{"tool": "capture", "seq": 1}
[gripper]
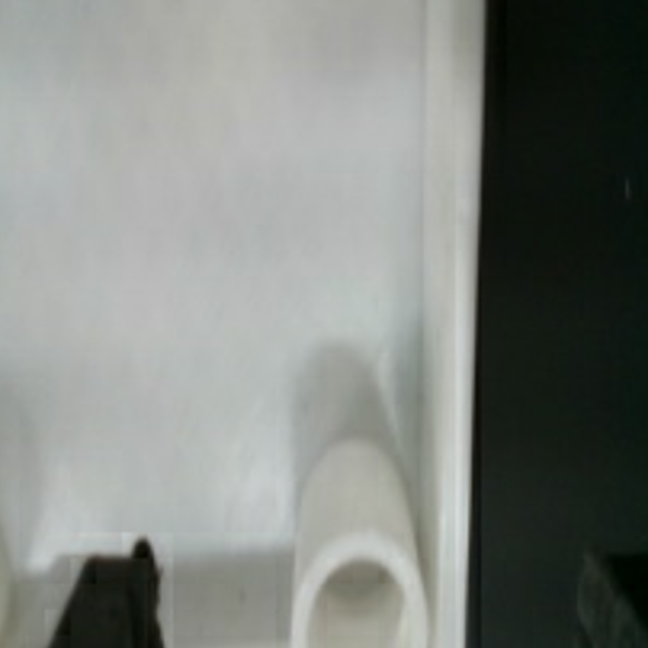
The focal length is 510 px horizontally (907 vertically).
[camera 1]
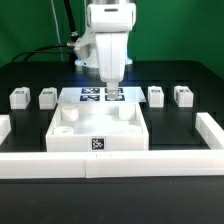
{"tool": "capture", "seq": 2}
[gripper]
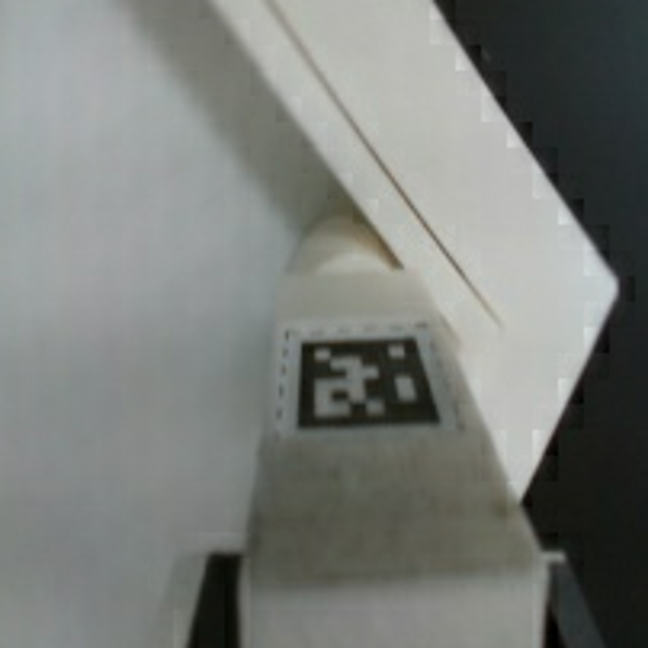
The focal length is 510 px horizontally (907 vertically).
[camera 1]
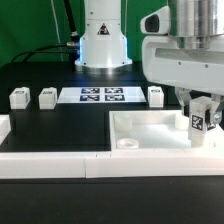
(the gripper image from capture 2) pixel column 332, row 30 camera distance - 11 cm
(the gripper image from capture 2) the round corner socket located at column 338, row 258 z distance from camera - 12 cm
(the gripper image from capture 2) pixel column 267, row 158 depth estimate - 13 cm
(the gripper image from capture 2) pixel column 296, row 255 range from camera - 14 cm
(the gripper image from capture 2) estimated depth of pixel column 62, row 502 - 15 cm
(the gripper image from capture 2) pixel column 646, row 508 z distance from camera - 16 cm
